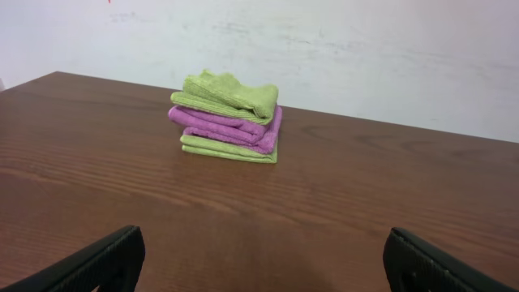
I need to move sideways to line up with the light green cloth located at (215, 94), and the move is 6.8 cm to the left.
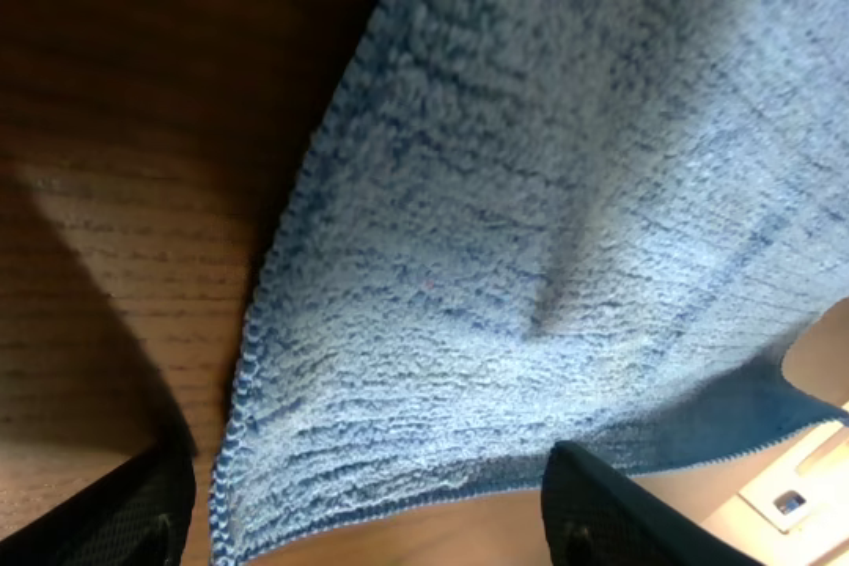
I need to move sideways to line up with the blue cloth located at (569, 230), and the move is 4.1 cm to the right.
